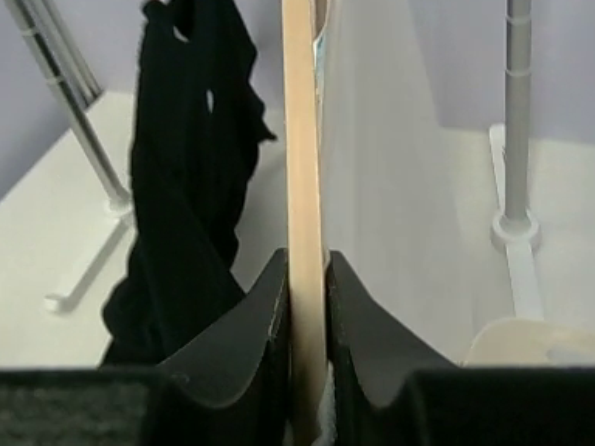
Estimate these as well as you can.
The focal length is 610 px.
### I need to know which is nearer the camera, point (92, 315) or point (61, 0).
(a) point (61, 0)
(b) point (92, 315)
b

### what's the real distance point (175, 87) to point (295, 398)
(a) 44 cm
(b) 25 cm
a

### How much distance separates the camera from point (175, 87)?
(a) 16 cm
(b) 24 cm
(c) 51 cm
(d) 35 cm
c

